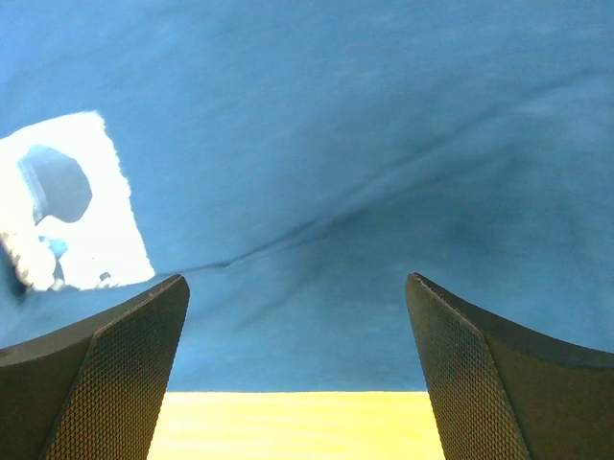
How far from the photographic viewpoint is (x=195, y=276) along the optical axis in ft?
0.765

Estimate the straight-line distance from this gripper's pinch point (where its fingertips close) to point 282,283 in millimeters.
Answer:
63

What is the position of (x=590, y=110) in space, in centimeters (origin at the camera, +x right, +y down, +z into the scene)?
(10.2, -4.4, 13.5)

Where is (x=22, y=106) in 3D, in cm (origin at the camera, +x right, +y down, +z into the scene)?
(-18.7, -8.1, 24.2)

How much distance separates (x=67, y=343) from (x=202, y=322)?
0.547 feet

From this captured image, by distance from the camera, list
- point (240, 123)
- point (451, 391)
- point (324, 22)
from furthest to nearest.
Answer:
1. point (240, 123)
2. point (324, 22)
3. point (451, 391)

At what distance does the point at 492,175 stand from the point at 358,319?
0.097m

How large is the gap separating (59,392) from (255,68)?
151mm

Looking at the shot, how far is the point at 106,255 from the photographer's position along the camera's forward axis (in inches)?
10.10

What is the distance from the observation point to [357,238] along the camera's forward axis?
7.29 inches

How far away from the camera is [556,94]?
137mm

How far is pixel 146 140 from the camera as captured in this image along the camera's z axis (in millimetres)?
213

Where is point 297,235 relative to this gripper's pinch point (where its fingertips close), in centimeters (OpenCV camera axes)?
(0.0, -1.8, 4.8)

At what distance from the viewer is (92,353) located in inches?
3.29

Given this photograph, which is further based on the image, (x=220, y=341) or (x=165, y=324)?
(x=220, y=341)

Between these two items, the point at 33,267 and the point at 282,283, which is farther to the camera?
the point at 33,267

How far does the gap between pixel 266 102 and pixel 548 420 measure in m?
0.162

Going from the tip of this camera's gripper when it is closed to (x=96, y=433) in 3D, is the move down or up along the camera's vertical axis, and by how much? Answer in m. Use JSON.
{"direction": "down", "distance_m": 0.026}

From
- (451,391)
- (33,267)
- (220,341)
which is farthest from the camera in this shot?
(33,267)

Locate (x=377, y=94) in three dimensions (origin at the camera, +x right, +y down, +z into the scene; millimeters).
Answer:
(29, -59, 160)

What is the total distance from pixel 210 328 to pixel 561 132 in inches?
8.42

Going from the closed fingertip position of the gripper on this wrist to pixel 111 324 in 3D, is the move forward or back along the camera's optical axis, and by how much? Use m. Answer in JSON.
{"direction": "back", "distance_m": 0.055}

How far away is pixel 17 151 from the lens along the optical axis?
0.257 meters

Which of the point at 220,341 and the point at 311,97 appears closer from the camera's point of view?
the point at 311,97

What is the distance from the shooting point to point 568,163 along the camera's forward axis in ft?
0.467

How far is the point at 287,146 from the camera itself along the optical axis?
0.183 m

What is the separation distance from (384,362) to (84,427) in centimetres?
15.3
